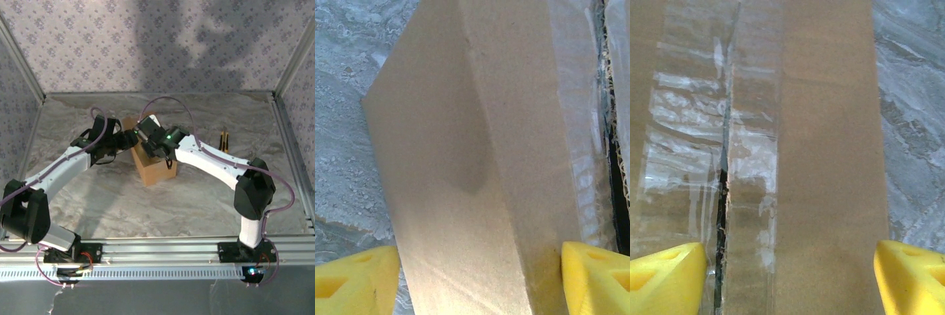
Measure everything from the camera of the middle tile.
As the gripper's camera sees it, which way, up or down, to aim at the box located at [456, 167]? up
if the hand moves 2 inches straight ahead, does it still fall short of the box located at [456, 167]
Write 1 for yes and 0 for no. 0
